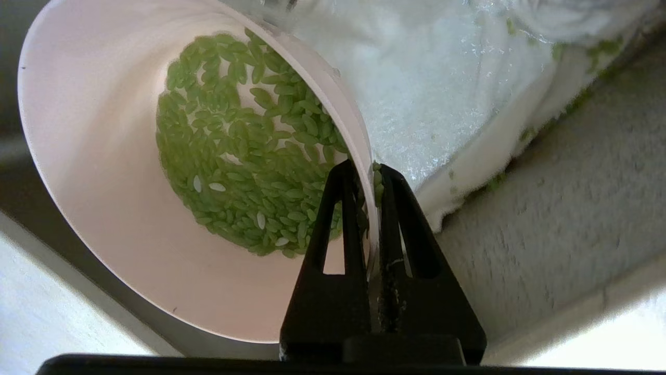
[INFO] spatial distance the surface at [478, 138] to the surface at [506, 294]: 162 mm.
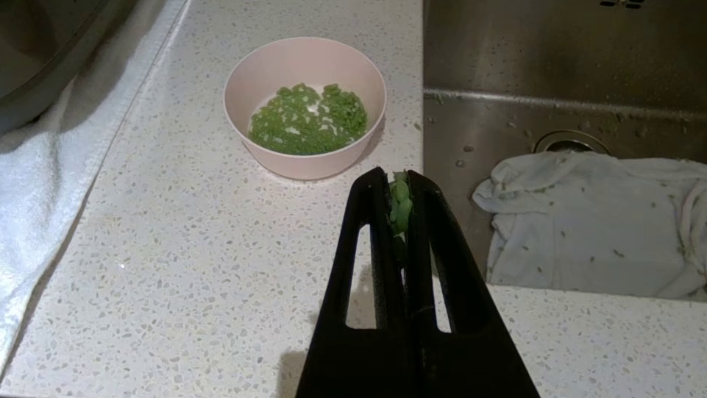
[INFO] spatial distance the surface at [141, 328] to the surface at [413, 104]: 259 mm.
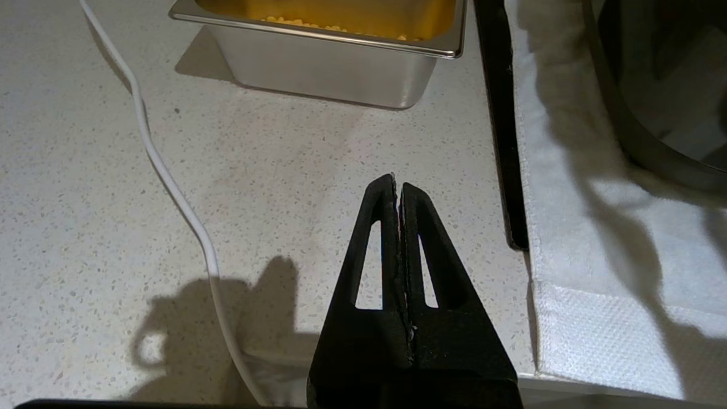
[INFO] spatial distance the steel tray at [329, 68] to the surface at [283, 51]: 44 mm.
